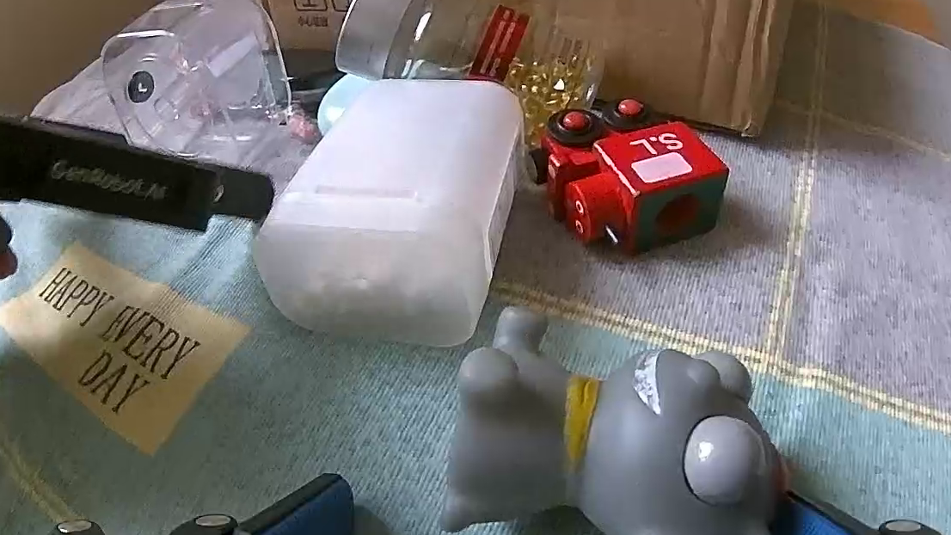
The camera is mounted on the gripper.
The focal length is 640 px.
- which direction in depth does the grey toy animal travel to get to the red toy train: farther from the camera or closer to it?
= farther
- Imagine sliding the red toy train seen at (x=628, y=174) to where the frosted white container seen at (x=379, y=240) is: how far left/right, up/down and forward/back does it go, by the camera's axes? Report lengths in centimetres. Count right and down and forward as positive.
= -6.7, +2.6, -3.8
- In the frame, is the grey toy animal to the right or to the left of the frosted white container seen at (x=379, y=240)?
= right
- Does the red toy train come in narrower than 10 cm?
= Yes.
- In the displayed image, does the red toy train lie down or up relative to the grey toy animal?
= up
